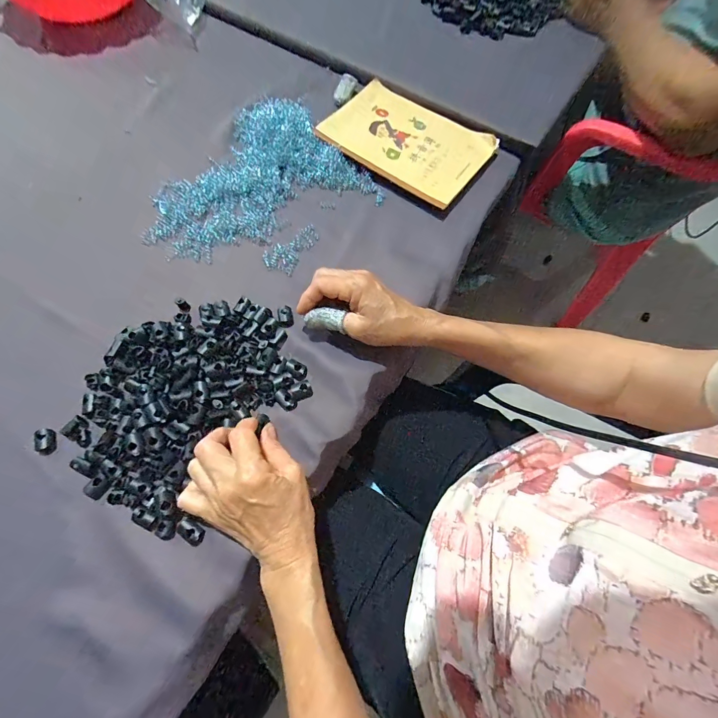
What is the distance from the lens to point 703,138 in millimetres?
472

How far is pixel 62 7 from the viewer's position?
54.7 centimetres

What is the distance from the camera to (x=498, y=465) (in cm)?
36.2

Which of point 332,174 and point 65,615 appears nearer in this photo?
point 65,615

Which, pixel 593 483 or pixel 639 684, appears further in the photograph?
pixel 593 483

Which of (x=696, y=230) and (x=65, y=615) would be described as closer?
(x=65, y=615)

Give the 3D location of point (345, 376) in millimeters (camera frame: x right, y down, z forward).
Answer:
(-14, 18, 366)

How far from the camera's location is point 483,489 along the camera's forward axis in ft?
1.163

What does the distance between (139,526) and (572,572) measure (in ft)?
1.104

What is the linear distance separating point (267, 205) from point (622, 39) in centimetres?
66.2

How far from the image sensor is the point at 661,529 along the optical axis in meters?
0.207

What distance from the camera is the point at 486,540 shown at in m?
0.290

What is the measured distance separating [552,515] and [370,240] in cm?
33.6

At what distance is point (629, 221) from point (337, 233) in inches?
22.26

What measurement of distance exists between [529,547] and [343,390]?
206 mm

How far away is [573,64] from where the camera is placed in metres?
0.630

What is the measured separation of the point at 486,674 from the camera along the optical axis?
0.841ft

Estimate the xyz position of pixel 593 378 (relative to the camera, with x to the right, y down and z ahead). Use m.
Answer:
(0.225, 0.019, 0.339)

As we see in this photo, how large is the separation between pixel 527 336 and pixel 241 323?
293mm

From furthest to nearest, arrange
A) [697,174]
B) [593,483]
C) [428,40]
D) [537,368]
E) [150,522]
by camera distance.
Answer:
1. [428,40]
2. [697,174]
3. [537,368]
4. [150,522]
5. [593,483]

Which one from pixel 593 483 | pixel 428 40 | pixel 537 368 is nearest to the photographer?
pixel 593 483

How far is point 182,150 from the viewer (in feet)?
2.576

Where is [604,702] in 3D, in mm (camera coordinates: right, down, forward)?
(112, 157, 161)
